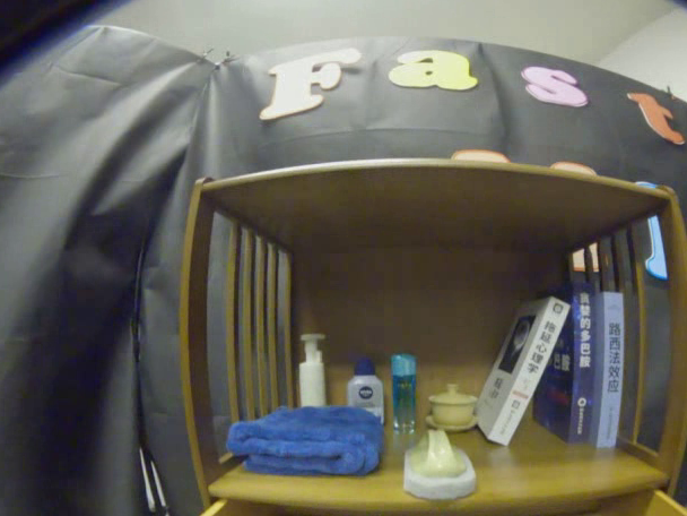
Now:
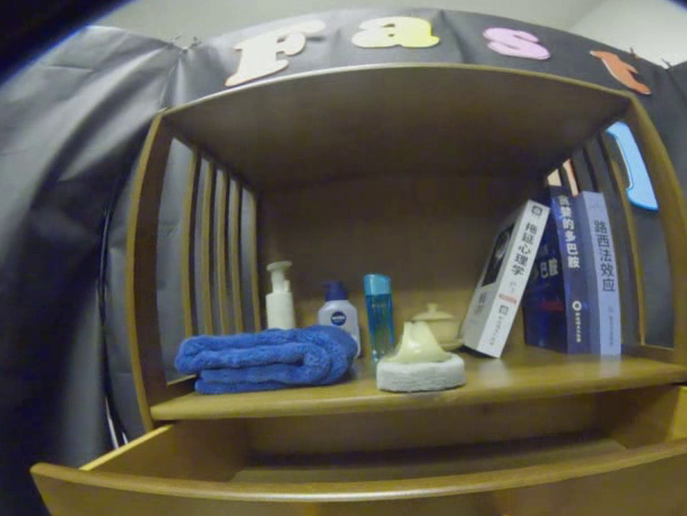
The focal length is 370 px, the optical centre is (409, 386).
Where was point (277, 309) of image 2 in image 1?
[309, 379]
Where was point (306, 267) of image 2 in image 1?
[335, 325]
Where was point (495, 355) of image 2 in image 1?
[504, 444]
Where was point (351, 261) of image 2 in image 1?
[379, 326]
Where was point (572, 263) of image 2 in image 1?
[583, 362]
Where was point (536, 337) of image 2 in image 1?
[543, 419]
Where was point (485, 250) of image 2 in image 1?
[504, 329]
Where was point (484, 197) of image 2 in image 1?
[509, 271]
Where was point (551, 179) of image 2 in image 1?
[576, 258]
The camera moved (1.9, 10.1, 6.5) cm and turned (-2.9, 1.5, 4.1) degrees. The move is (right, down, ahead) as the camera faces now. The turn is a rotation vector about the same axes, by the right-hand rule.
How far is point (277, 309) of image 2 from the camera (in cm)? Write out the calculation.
In image 1: (309, 379)
Lens distortion: too large to triangulate
Depth by eye ≈ 53.6 cm
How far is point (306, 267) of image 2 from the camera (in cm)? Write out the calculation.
In image 1: (335, 325)
Lens distortion: too large to triangulate
Depth by eye ≈ 59.5 cm
